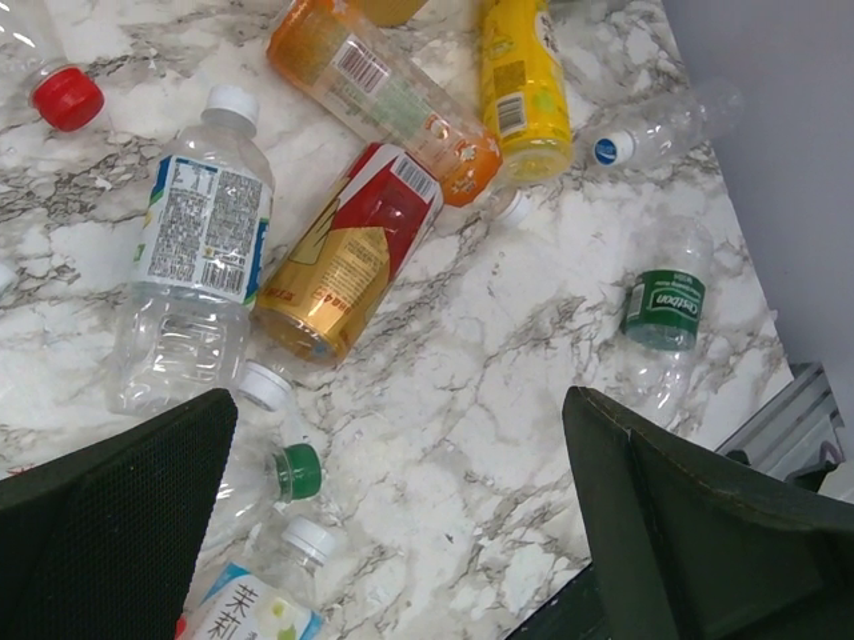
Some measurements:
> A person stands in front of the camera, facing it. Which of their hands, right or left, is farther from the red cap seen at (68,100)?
left
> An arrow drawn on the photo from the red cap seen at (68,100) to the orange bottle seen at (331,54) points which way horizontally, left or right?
right
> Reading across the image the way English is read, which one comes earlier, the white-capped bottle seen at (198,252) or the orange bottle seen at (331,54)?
the white-capped bottle
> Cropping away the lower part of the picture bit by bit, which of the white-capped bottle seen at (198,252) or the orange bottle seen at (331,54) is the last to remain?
the orange bottle
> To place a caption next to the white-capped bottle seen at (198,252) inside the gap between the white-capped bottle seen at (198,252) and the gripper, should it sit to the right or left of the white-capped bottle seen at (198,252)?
right
